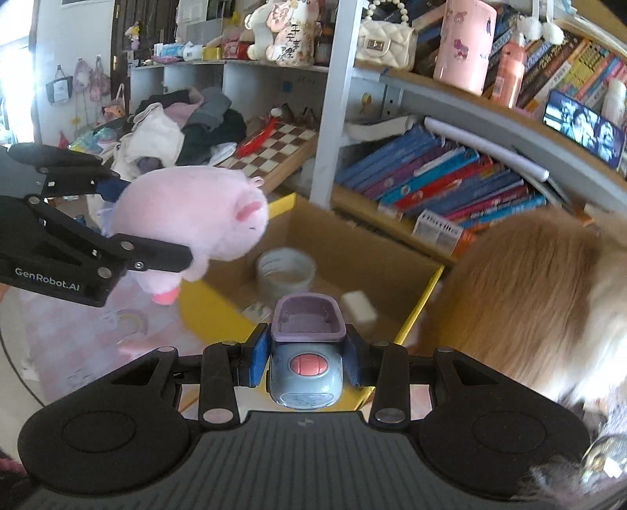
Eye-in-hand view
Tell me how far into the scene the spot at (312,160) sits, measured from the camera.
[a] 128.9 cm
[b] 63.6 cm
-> b
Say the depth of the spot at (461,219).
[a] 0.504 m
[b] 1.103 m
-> a
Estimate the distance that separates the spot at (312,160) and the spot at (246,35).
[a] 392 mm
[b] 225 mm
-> a
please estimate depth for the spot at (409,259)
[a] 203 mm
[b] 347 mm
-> b
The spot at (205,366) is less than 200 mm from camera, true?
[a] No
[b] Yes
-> b
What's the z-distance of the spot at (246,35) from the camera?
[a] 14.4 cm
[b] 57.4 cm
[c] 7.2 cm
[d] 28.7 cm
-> b
